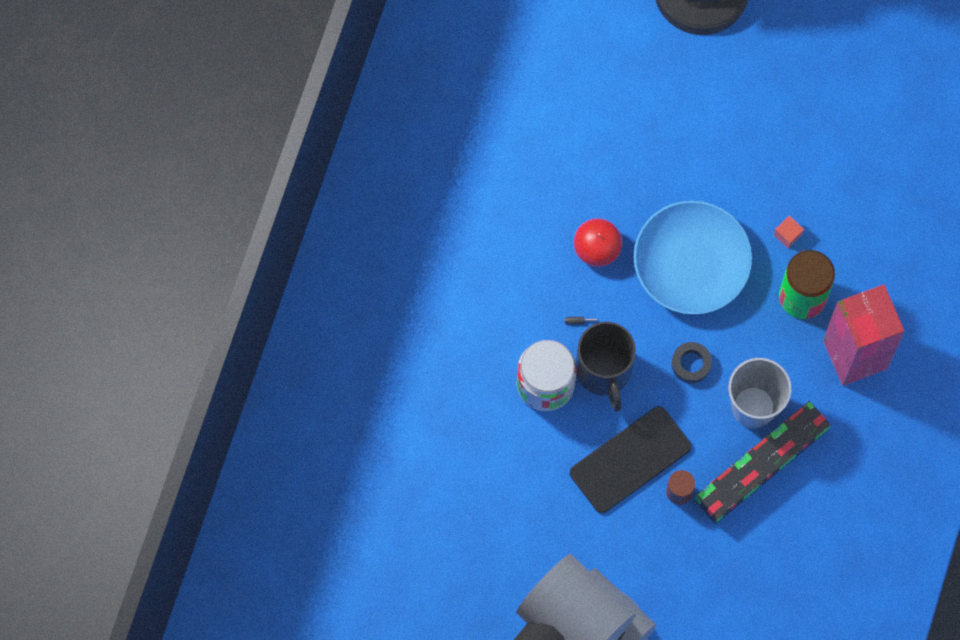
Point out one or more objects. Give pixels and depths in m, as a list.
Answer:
- can [806, 284]: 5.251 m
- cylinder [680, 487]: 5.246 m

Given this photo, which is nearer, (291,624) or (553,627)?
(553,627)

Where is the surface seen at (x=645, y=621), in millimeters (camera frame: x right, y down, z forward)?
(216, 394, 5111)

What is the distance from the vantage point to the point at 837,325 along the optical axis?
5.224 meters

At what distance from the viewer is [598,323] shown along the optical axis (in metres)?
5.260

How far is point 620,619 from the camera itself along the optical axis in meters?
4.781

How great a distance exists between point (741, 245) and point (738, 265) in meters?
0.028

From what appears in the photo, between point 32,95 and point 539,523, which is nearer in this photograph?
point 539,523

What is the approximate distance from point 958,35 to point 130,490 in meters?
1.486

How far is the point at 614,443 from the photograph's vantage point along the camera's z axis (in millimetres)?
5307

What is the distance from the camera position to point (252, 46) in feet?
20.426

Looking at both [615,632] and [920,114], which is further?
[920,114]

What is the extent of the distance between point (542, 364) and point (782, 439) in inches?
13.49

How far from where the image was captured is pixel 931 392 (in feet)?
17.522

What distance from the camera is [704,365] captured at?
5327 millimetres

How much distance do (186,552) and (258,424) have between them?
22.0cm

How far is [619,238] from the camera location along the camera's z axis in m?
5.344

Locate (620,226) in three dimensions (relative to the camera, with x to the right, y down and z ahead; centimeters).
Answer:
(19.4, -12.9, 539.7)
